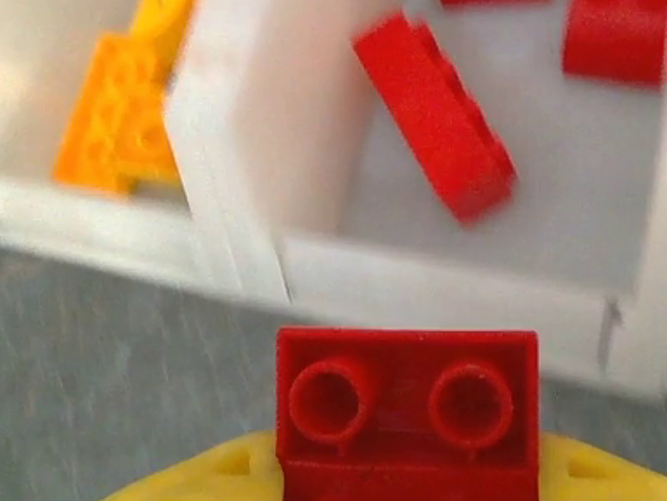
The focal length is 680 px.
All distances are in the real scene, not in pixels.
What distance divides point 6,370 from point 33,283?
3.5cm

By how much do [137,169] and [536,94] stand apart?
0.14m

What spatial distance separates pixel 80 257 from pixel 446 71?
0.453ft

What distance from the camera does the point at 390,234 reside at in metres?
0.23

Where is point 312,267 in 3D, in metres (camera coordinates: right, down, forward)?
(-0.005, 0.005, 0.191)

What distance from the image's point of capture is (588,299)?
157mm

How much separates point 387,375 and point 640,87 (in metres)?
0.17

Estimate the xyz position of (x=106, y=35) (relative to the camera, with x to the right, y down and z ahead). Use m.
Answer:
(-0.091, -0.087, 0.281)

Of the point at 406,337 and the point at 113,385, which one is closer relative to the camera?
the point at 406,337

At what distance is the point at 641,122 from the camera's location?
20.2 cm

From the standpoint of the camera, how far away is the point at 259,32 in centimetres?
17.5

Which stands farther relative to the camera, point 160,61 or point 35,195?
point 160,61

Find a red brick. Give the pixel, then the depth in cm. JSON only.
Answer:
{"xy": [406, 456], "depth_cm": 7.7}

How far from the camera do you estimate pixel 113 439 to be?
0.26 metres

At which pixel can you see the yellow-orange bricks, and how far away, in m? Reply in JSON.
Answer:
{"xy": [120, 110], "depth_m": 0.271}

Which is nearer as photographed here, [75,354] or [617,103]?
[617,103]

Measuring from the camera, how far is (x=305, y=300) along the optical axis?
0.20m

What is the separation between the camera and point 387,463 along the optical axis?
7.7 centimetres

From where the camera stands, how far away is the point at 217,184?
184 mm
